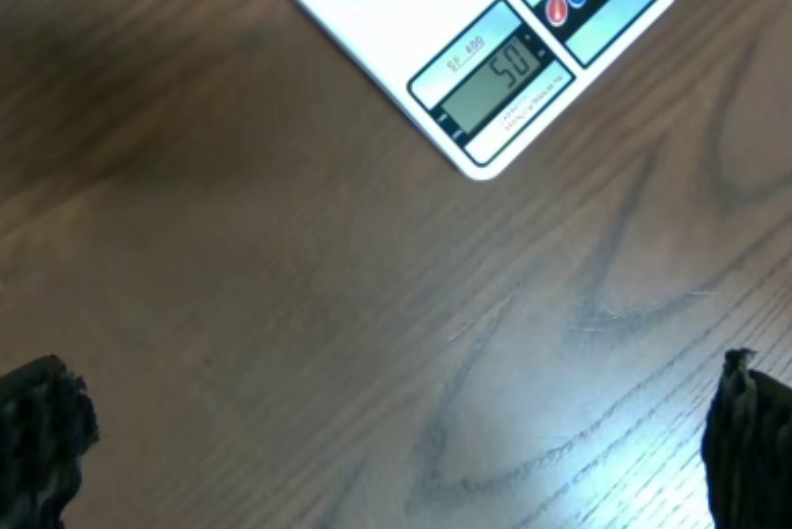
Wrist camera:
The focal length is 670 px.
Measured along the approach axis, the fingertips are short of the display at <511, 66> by 24.7 centimetres.
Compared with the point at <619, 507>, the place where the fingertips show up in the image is higher.
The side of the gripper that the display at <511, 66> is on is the right.
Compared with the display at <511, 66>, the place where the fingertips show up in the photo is lower.
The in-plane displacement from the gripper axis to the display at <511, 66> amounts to 5.3 centimetres to the right and 2.5 centimetres down.
